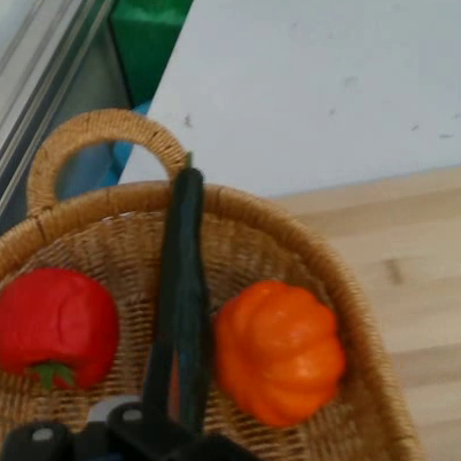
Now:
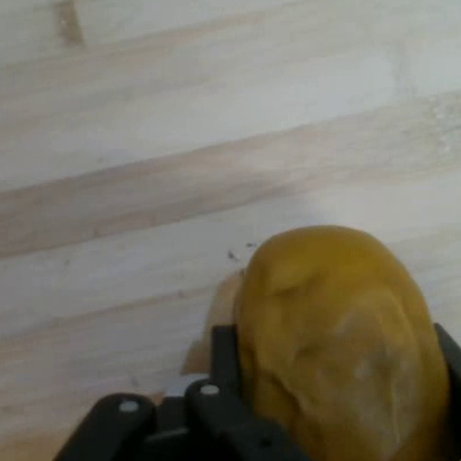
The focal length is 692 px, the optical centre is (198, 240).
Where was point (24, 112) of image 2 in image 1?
[379, 316]
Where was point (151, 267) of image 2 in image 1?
out of view
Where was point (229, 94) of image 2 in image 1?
out of view
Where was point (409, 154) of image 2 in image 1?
out of view
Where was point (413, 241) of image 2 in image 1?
out of view
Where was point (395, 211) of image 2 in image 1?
out of view
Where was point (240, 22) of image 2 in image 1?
out of view
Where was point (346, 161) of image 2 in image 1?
out of view
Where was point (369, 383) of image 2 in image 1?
out of view
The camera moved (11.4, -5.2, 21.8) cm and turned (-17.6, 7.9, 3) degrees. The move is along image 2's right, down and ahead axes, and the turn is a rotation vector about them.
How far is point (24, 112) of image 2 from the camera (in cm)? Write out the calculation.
In image 1: (379, 316)
Lens distortion: small
Corrected for the turn = (379, 316) rotated by (17.6, -7.9, -3) degrees = (279, 95)
Disparity in x = 279 - 24 = 255 px
Pixels from centre = 279 - 198 = 81 px
Depth = (focal length * move right - pixels from centre * move ahead) / disparity = (692 * 11.4 - 81 * 21.8) / 255 = (7888.8 - 1765.8) / 255 = 6123 / 255 = 24.0 cm
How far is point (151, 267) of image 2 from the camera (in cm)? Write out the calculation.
In image 1: out of view, so can't triangulate
Depth ~ 22.6 cm
